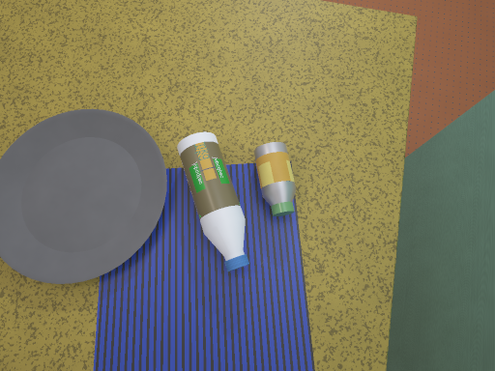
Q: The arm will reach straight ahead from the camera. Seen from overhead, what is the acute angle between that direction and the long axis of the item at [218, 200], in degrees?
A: 18°
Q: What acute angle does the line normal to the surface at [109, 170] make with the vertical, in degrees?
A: 0°
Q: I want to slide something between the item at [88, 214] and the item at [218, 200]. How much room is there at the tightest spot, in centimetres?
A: 2.6 cm
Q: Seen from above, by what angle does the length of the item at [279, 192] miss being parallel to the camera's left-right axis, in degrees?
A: 80°
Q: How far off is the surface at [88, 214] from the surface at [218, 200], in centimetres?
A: 20.0 cm
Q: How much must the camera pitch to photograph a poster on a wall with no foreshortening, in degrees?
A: 74°
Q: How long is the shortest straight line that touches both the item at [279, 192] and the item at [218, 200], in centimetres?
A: 3.4 cm
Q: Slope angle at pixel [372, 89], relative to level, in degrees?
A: 0°
